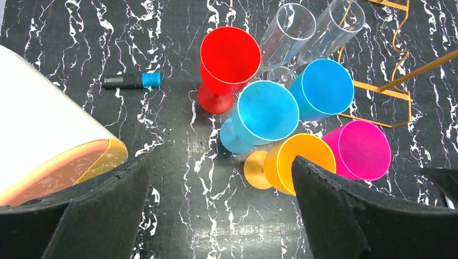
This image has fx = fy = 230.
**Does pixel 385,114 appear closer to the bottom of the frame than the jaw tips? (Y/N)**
N

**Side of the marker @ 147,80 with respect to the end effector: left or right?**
Left

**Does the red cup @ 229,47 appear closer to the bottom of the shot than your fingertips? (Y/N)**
N

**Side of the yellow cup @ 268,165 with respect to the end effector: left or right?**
Right

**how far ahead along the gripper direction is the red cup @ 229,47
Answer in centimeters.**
23.7 centimeters

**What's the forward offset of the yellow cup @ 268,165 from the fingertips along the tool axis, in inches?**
3.4 inches

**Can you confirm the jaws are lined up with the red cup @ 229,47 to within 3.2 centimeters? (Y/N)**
N

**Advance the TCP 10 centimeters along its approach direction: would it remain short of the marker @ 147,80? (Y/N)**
Y

